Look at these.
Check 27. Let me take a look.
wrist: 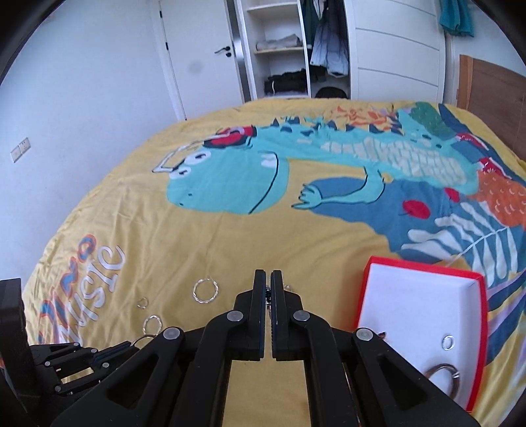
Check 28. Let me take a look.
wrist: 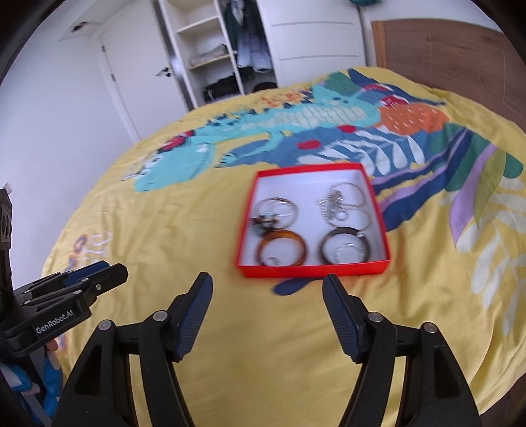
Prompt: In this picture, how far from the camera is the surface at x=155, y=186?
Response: ~534 millimeters

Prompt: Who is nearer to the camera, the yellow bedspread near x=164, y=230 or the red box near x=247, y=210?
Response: the red box

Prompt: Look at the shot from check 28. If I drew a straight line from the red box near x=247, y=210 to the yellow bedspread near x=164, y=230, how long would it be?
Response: ~203 millimeters

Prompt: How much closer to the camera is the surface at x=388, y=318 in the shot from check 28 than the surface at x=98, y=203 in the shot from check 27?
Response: 317 millimeters

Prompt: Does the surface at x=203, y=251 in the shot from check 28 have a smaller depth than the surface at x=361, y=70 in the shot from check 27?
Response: yes

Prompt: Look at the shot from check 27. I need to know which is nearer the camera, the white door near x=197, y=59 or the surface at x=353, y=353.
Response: the surface at x=353, y=353

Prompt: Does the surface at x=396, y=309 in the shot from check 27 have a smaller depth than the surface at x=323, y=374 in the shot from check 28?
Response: no

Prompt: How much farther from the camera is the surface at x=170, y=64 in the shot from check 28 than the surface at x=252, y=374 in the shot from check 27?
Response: 1114 millimeters

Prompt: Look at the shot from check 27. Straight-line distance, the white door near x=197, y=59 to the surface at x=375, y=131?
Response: ~1864 millimeters

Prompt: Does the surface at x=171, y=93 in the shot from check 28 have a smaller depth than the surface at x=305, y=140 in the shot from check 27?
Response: no

